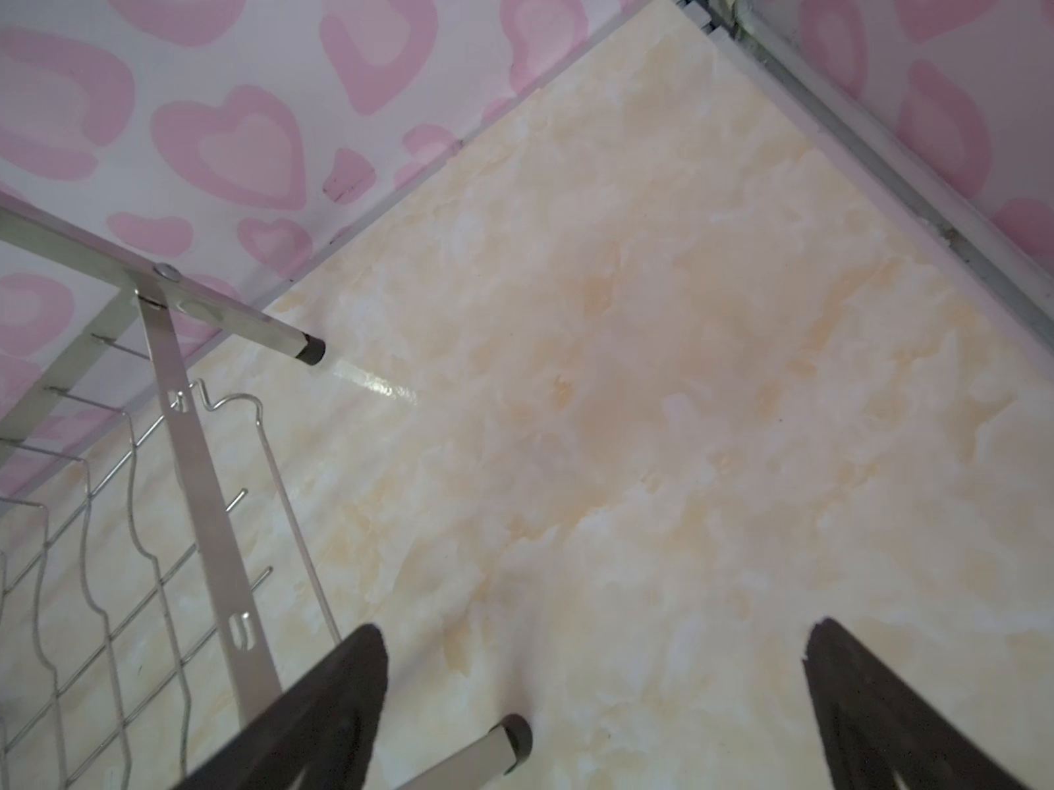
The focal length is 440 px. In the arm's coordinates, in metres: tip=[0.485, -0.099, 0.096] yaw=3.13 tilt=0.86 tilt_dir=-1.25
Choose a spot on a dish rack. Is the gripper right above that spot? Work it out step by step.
Dish rack: at (70, 736)
Spot straight below the gripper: (665, 610)
Gap right in the image ≈ -0.351 m
Gap up in the image ≈ -0.072 m
Image right, in the arm's axes = (cos(yaw), sin(yaw)) = (cos(3.13), sin(3.13)) = (-1.000, 0.012)
Image up, in the arm's axes = (-sin(yaw), cos(yaw)) = (-0.012, -1.000)
Move = gap right × image right + gap up × image up = -0.351 × (-1.000, 0.012) + (-0.072) × (-0.012, -1.000) = (0.352, 0.068) m
Target = tip + move = (0.485, -0.099) + (0.352, 0.068) = (0.837, -0.031) m
Distance to move = √(0.352² + 0.068²) = 0.359 m
Lined up (within 0.02 m)? 0.359 ≥ 0.02, so no
